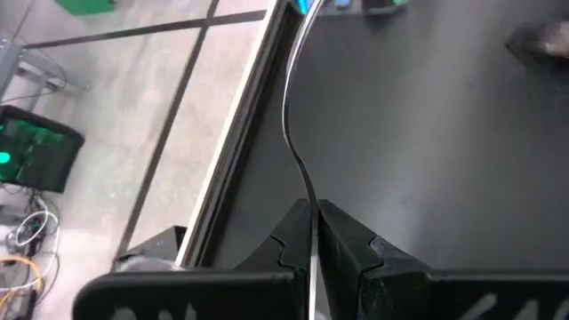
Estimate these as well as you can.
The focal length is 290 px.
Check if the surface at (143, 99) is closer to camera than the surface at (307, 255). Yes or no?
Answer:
no
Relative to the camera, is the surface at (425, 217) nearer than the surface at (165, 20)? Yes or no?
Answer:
yes
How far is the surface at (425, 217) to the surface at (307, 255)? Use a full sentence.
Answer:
Between the surface at (425, 217) and the surface at (307, 255), the distance is 7.9 inches.
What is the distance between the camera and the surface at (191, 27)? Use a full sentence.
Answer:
In camera coordinates, the surface at (191, 27) has a depth of 75.3 inches.
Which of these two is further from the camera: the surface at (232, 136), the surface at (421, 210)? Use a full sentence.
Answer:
As for the surface at (232, 136) and the surface at (421, 210), the farther away is the surface at (232, 136).
